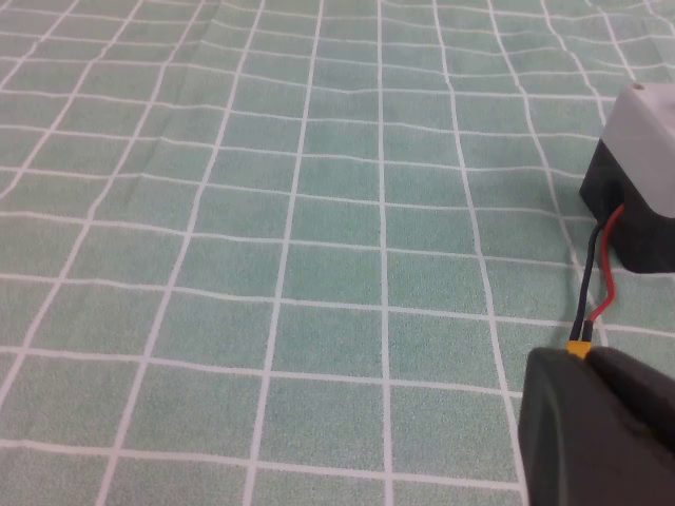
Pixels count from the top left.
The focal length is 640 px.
Input: Tell me the distance from the viewpoint to pixel (x=434, y=112).
Output: 41.5cm
Input: What's the range from the camera to pixel (x=387, y=100)?
Output: 42.2cm
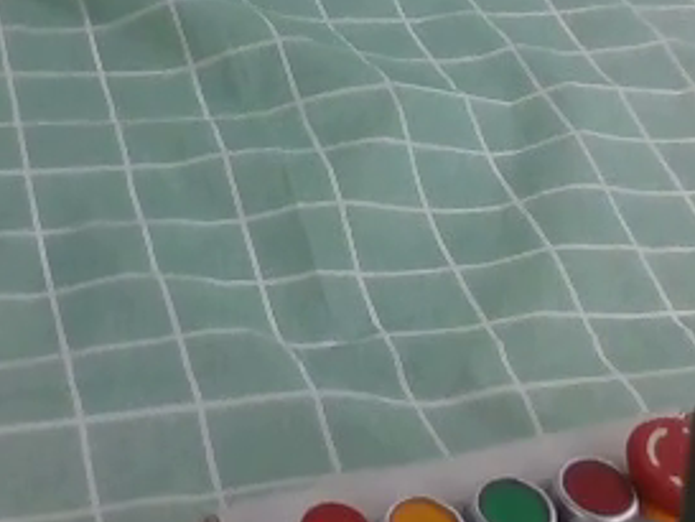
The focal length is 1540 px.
Input: Tell me the distance from the viewpoint to pixel (x=21, y=179).
Output: 69.7cm
Input: What's the range from the camera to pixel (x=166, y=227)?
Output: 68.9cm
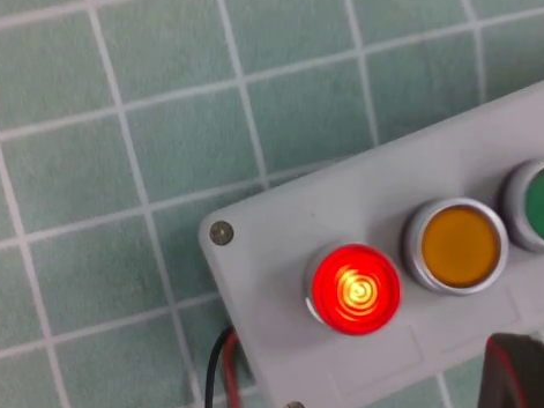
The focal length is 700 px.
Input: Tell me the distance from the viewpoint to pixel (x=287, y=378).
Output: 20.3cm
Input: What's the range from the camera to pixel (x=449, y=185)?
Output: 21.0cm
